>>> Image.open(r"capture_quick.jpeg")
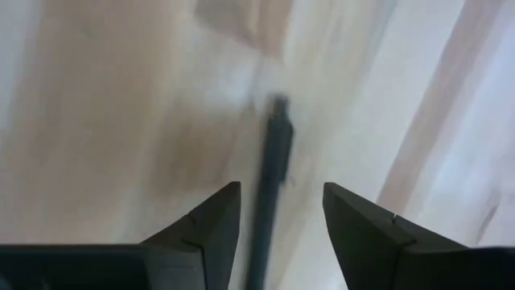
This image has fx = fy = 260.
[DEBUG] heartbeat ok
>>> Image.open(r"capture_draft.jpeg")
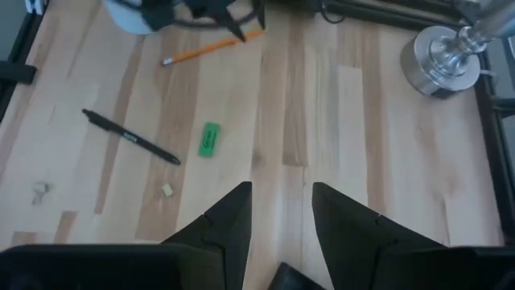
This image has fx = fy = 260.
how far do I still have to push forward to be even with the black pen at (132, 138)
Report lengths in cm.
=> Along the tool axis, the black pen at (132, 138) sits beyond the tool tip by 22.9 cm.
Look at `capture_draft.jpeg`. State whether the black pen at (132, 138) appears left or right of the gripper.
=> Relative to the end effector, the black pen at (132, 138) falls on the left.
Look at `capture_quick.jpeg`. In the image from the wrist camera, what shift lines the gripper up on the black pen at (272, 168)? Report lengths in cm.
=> Getting the TCP in line with the black pen at (272, 168) takes 0.4 cm to the left and 0.2 cm up.
